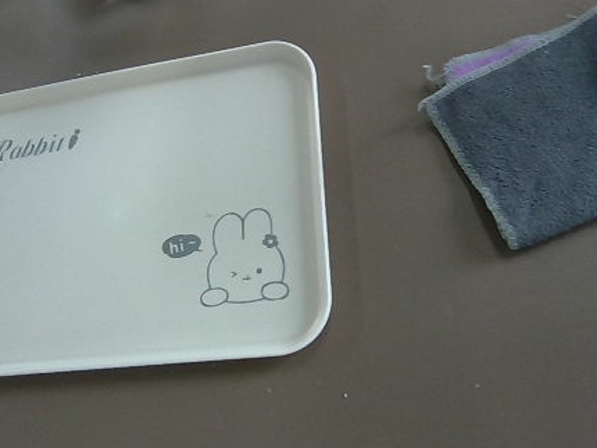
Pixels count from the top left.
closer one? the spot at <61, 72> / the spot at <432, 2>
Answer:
The spot at <432, 2>
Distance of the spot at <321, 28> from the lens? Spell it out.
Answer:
Forty-six centimetres
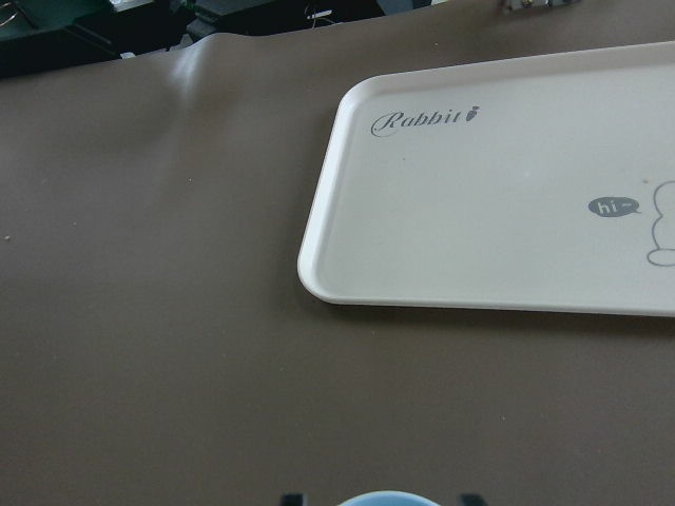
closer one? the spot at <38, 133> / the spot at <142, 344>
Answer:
The spot at <142, 344>
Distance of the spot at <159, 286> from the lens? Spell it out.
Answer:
Thirty-eight centimetres
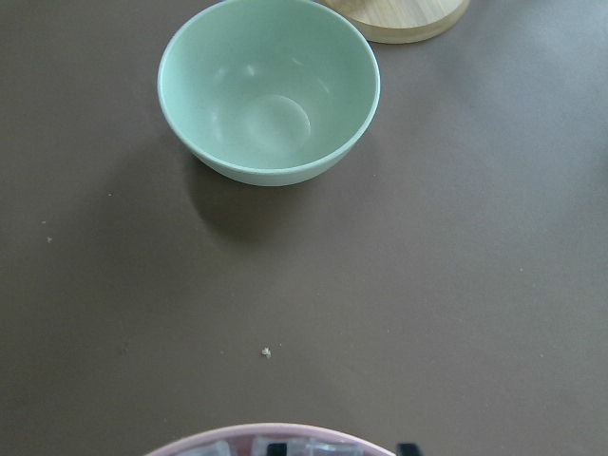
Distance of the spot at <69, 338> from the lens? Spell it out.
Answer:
Twenty-six centimetres
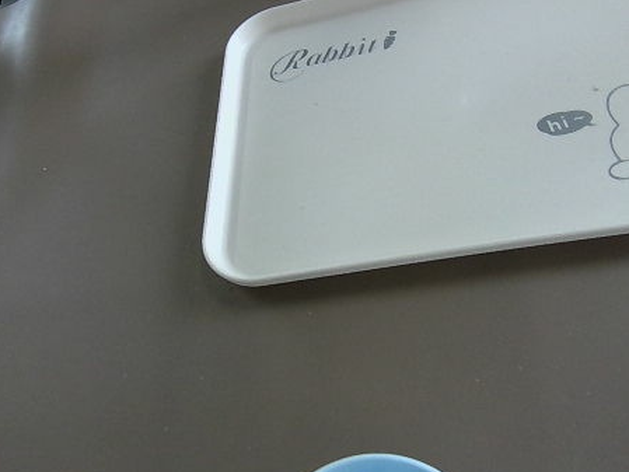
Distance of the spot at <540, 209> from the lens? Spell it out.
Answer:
Thirty-two centimetres
